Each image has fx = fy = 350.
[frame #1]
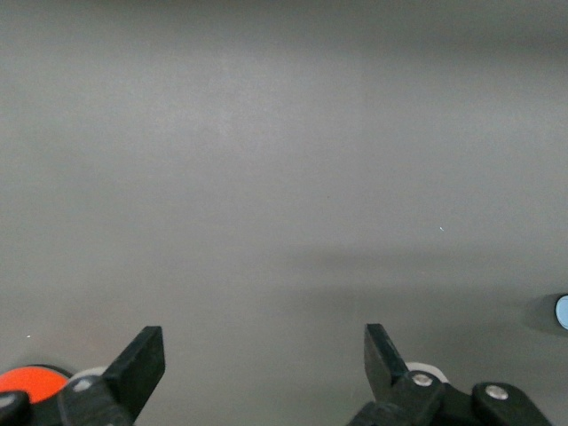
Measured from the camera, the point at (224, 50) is 52.0 cm away.
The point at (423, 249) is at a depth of 56.2 cm.
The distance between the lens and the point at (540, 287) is 56.9 cm.
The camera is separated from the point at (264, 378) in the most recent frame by 59.9 cm.
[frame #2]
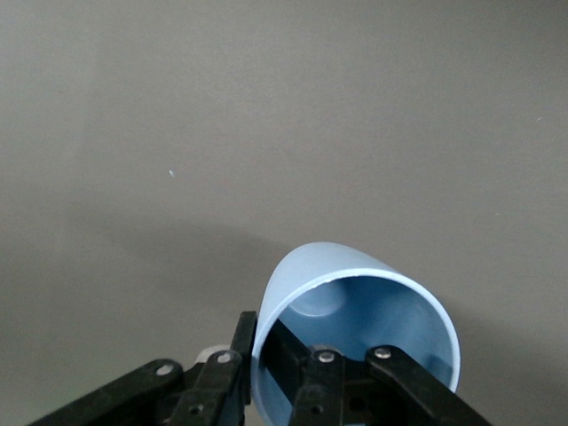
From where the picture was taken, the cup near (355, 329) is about 20.5 cm away.
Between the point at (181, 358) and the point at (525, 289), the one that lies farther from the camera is the point at (181, 358).
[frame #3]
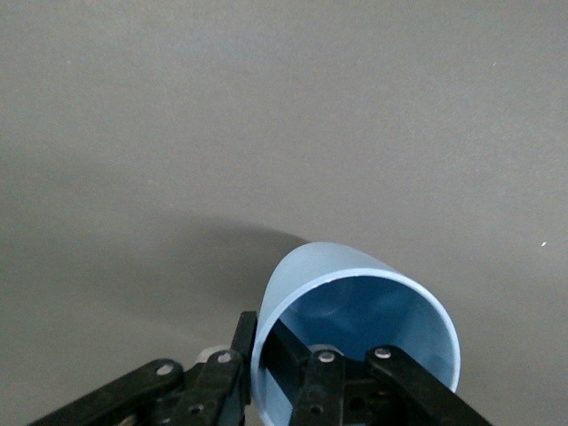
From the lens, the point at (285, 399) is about 9.0 cm away.
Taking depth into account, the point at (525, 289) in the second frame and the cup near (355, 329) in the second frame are 20.0 cm apart.
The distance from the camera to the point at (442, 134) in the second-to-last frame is 31.6 cm.
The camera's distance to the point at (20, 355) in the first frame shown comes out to 59.8 cm.
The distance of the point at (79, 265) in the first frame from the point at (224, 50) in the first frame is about 42.4 cm.
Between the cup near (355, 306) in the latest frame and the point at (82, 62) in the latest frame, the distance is 22.9 cm.
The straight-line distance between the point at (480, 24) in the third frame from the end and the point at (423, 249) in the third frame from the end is 35.3 cm.
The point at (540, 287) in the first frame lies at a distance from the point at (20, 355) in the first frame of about 89.8 cm.
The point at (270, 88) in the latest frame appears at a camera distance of 22.3 cm.
